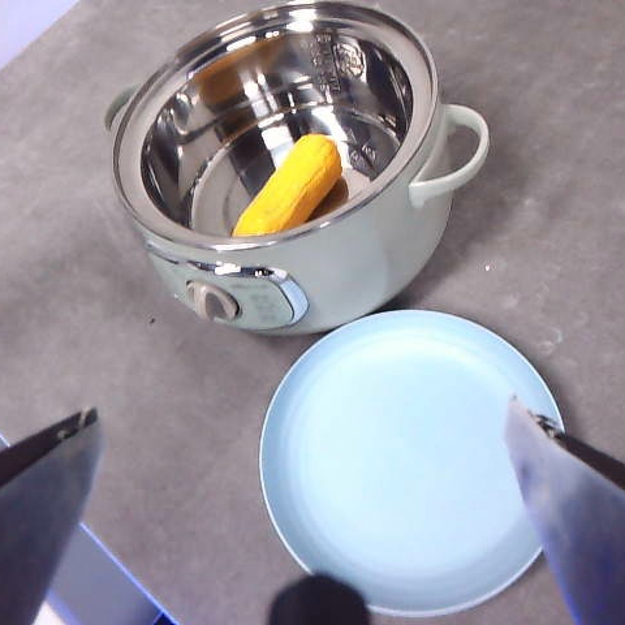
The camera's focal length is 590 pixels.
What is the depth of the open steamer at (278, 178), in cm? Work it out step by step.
True span ~ 23.5 cm
Endpoints: (159, 271), (433, 59)
Span in the image = sqrt((433 - 159)**2 + (271 - 59)**2) = 346 px
Depth = focal length * true span / span in the image = 590 * 23.5 / 346 = 40.1 cm
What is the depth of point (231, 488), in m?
0.426
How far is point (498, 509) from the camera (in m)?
0.370
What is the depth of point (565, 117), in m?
0.517
